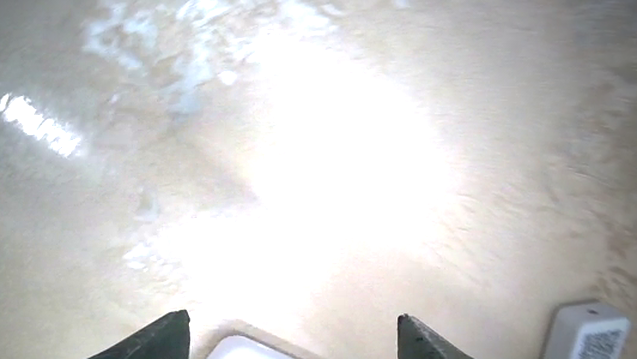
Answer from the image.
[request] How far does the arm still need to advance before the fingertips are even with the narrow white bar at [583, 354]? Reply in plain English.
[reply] The along-axis distance from the fingertips to the narrow white bar at [583, 354] works out to 1.7 inches.
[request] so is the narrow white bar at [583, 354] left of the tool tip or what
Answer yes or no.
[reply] No
